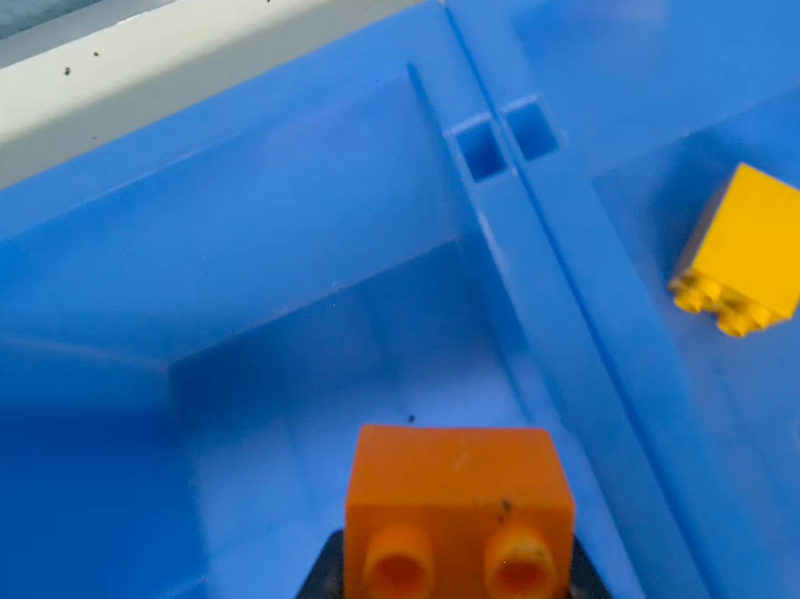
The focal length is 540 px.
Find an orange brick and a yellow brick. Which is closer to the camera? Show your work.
Orange brick: at (459, 510), depth ~ 7.2 cm
Yellow brick: at (758, 240), depth ~ 16.5 cm
Depths: 7.2 < 16.5
Closer to the camera: orange brick
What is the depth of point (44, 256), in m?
0.123
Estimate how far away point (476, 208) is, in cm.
10.6
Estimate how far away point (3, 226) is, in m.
0.116
